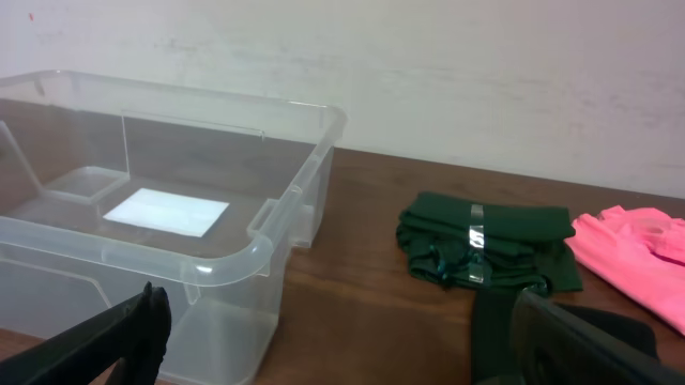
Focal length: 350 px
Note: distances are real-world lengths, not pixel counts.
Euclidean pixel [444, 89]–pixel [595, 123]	9.4 in.
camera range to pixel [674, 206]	21.2 in.
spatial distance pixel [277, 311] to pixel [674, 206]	24.9 in.
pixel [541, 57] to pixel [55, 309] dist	24.2 in.
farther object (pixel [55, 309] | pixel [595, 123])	Pixel [595, 123].
